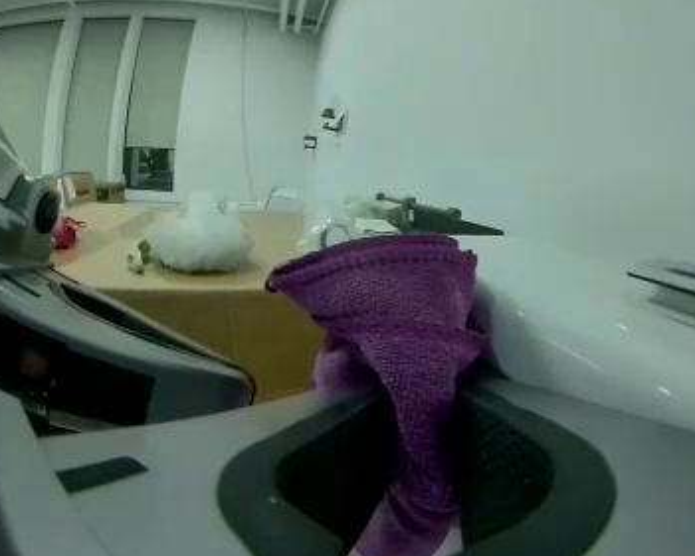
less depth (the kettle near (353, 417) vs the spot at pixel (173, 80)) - Not visible.
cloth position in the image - (393, 317)
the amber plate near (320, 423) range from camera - Not found.
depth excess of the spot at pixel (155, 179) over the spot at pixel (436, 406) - 126 inches.
